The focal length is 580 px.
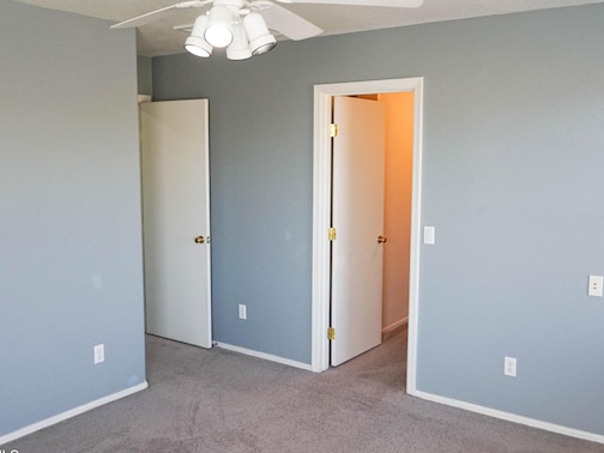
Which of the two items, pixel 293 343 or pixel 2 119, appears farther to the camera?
pixel 293 343

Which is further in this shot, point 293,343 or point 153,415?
point 293,343

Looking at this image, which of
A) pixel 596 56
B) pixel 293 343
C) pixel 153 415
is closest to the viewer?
pixel 596 56

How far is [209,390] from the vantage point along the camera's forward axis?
385cm

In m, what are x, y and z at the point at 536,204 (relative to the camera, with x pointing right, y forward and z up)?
(1.29, 3.18, 0.12)

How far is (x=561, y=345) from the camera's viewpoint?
3191 millimetres

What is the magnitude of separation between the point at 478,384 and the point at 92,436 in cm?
223

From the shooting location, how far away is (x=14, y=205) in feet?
10.1

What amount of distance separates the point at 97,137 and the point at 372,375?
94.8 inches

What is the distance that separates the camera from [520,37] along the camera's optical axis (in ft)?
10.3

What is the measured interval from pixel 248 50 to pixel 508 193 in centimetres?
184

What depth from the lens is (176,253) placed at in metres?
4.68

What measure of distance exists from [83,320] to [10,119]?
47.8 inches

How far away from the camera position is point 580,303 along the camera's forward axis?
311 centimetres

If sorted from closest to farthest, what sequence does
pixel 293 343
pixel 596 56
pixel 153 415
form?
pixel 596 56
pixel 153 415
pixel 293 343

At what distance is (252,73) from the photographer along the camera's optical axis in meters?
4.20

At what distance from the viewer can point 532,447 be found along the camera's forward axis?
3064 mm

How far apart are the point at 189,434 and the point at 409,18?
265cm

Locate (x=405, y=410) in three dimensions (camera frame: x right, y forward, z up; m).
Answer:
(0.63, 3.55, -1.12)

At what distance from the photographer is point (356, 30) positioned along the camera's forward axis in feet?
12.0

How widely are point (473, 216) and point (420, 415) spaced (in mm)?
1231

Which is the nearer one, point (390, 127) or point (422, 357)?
point (422, 357)

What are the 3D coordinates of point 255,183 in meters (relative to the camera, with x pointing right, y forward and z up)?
(-0.34, 4.30, 0.31)
